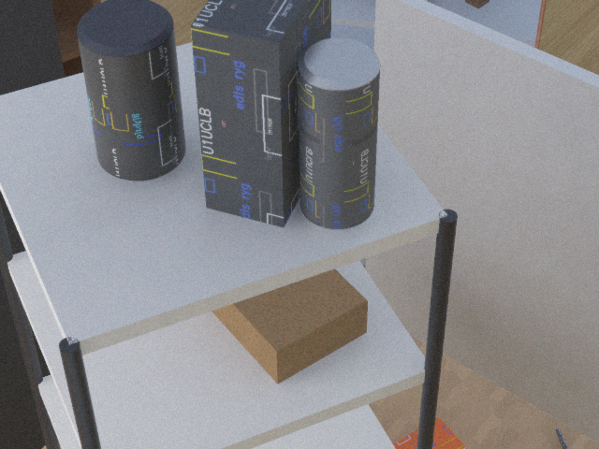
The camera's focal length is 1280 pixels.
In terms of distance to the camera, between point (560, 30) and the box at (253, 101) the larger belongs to point (560, 30).
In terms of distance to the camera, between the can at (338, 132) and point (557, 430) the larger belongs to point (557, 430).
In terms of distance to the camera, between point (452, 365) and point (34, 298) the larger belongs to point (452, 365).
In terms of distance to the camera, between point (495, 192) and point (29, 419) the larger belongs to point (29, 419).
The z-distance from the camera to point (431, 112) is 165 cm.
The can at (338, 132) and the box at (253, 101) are 6 cm apart.
